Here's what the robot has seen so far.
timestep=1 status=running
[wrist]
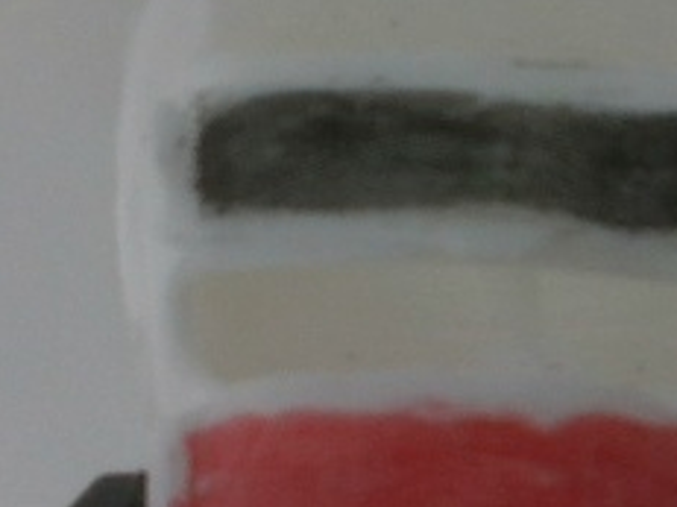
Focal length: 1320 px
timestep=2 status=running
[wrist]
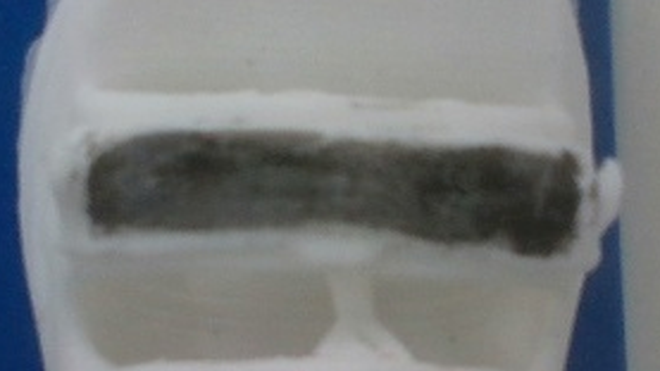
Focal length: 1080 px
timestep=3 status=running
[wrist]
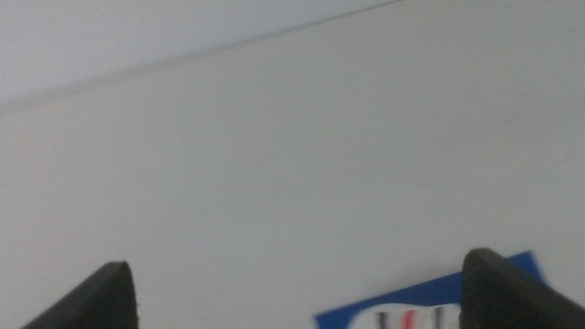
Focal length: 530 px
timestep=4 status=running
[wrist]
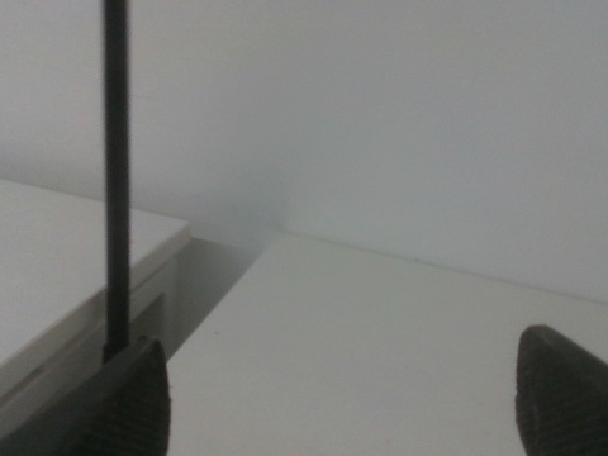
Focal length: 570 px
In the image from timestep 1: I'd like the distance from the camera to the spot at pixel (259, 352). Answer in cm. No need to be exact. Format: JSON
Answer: {"value_cm": 9}
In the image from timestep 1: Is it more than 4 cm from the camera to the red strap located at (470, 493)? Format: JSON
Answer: {"value": true}
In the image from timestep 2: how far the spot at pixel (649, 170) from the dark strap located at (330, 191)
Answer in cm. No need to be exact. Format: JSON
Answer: {"value_cm": 6}
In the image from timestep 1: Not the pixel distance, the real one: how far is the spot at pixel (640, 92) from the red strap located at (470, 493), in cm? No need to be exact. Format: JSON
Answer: {"value_cm": 3}
